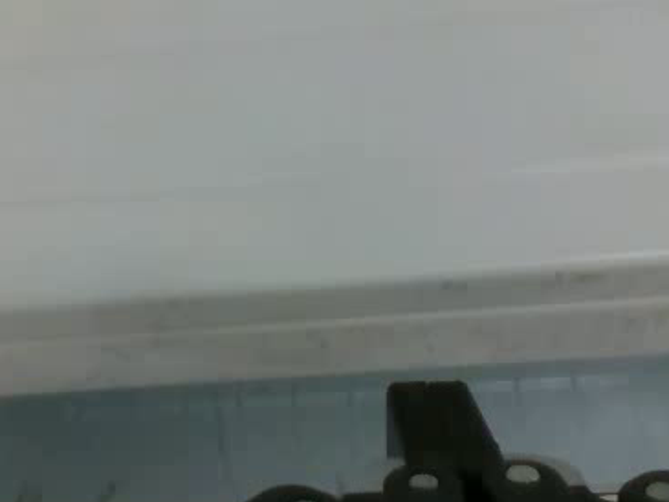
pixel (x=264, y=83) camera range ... 22.5 cm.
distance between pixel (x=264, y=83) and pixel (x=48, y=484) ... 32.7 cm.
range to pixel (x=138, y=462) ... 50.2 cm.
